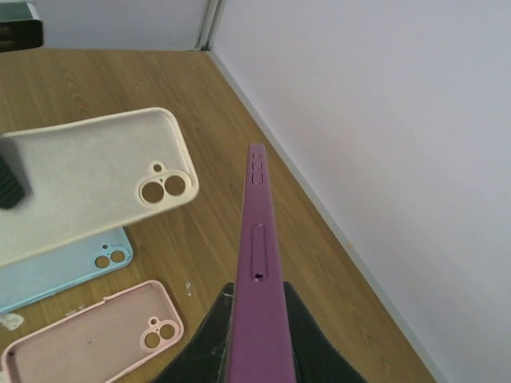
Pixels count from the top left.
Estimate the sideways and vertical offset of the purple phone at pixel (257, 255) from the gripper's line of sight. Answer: Move 0 millimeters left and 20 millimeters up to align with the purple phone at pixel (257, 255).
